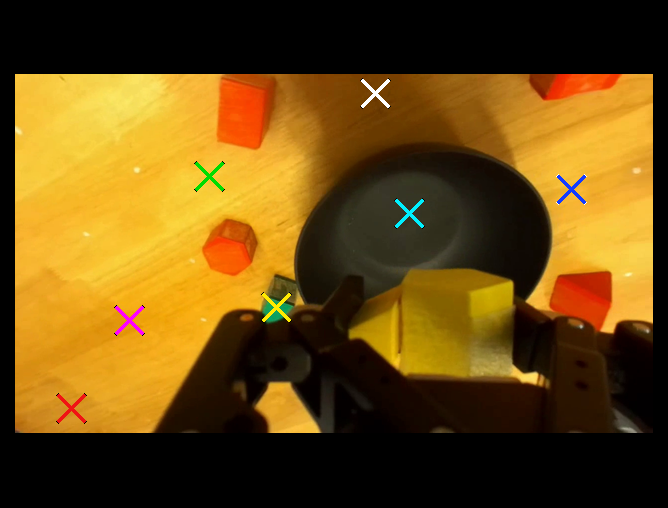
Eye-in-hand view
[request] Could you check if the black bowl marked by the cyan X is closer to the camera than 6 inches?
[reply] no
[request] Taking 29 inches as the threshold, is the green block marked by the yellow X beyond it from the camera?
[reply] no
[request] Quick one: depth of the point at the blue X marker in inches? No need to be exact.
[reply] 12
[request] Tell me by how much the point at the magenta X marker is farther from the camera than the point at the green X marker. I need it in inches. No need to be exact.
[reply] 3
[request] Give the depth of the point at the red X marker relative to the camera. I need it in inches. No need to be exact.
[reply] 17
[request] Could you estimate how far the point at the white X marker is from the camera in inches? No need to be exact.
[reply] 10
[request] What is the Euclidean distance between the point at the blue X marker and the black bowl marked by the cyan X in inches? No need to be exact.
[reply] 5
